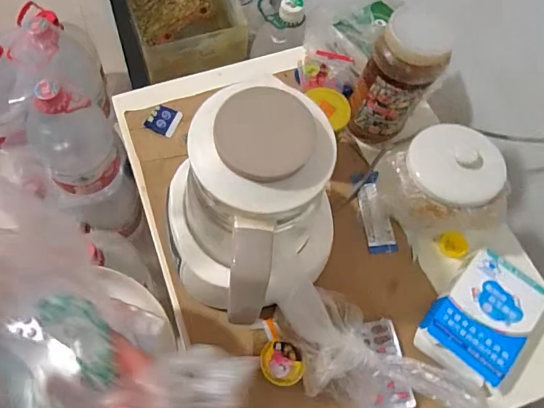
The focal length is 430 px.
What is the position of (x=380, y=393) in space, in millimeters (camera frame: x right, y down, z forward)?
(111, 198, 468)

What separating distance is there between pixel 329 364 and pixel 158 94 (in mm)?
416

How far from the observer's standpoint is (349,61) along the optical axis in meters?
0.556

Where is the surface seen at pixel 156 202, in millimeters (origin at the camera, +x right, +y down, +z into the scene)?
(-146, -3, 528)

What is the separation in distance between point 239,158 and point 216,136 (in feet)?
0.073

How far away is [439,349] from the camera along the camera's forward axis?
0.486 meters

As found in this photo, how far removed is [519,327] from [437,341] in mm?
85

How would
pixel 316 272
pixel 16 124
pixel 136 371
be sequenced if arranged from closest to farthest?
1. pixel 136 371
2. pixel 316 272
3. pixel 16 124

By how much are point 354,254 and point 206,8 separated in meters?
0.873

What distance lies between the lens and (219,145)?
30.1 cm

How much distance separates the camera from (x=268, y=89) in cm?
33.0

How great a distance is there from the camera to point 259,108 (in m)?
0.322

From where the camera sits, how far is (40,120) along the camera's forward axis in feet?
3.115

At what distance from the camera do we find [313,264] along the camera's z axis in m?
0.437

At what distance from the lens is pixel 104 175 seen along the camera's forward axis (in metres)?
0.939

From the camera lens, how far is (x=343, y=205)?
0.556 meters

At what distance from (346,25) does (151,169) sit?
30.3 centimetres

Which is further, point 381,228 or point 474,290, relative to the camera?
point 381,228

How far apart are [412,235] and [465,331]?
4.97 inches

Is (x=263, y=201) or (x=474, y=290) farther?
(x=474, y=290)

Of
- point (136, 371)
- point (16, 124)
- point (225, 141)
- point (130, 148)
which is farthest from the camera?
point (16, 124)

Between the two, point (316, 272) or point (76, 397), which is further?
point (316, 272)

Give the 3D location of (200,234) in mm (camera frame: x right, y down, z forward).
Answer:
(-72, 30, 423)
